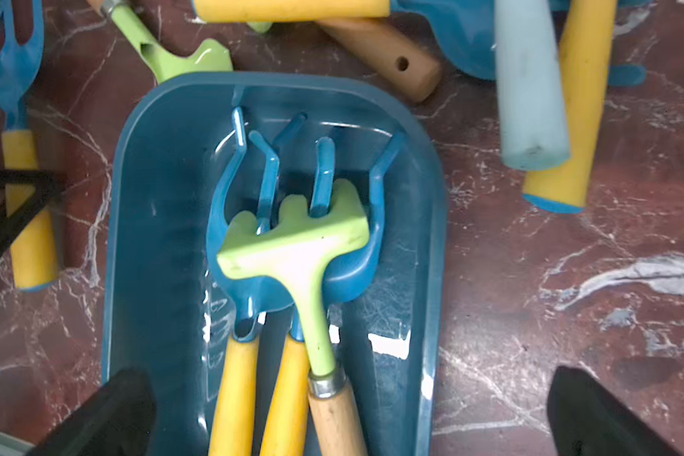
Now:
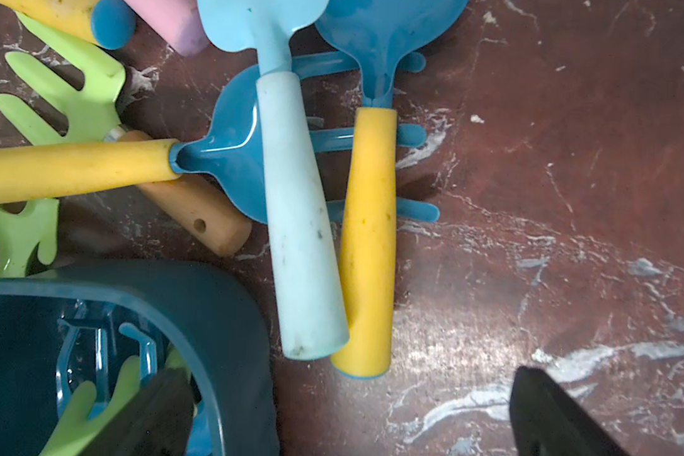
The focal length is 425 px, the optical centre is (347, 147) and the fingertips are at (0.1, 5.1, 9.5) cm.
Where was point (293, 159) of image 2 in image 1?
out of view
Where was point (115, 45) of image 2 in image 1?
out of view
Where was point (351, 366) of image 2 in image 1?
[555, 192]
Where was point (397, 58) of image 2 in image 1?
out of view
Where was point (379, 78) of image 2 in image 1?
out of view
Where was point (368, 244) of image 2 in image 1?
[589, 82]
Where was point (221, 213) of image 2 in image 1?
[420, 57]
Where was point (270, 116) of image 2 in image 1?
out of view
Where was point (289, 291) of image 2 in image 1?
[525, 98]
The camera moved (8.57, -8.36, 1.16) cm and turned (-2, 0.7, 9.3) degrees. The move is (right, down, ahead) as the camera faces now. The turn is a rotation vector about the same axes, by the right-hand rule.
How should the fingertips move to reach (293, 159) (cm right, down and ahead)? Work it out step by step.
Same point in image 1: out of view, so can't triangulate
Depth ≈ 16.6 cm
Right of the camera = (x − centre x) × depth ÷ focal length = (293 − 347) × 16.6 ÷ 425 = -2.1 cm
Down from the camera = (y − centre y) × depth ÷ focal length = (159 − 147) × 16.6 ÷ 425 = 0.5 cm
Offset = (right, down, depth) − fingertips = (-2.1, 0.5, 16.6) − (0.1, 5.1, 9.5) = (-2.2, -4.6, 7.1) cm
Between the fingers? no
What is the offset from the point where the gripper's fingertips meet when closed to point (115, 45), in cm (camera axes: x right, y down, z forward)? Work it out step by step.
Same point in image 1: out of view, so can't triangulate
Depth ≈ 21.9 cm
Right of the camera ≈ -11.9 cm
Down from the camera ≈ -4.9 cm
Offset = (right, down, depth) − fingertips = (-11.9, -4.9, 21.9) − (0.1, 5.1, 9.5) = (-12.0, -10.0, 12.4) cm
Between the fingers? no
